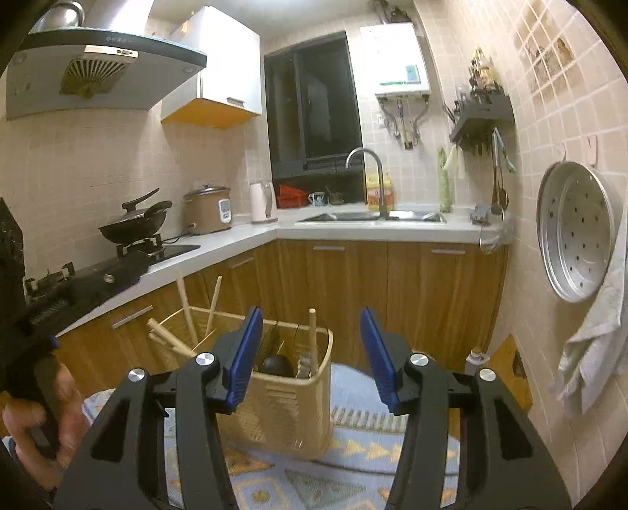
the woven utensil basket located at (283, 408) range from camera - 16.9 centimetres.
more distant of the spot at pixel (187, 199) / the spot at pixel (514, 256) - The spot at pixel (187, 199).
depth at the spot at pixel (413, 167) - 129.7 centimetres.
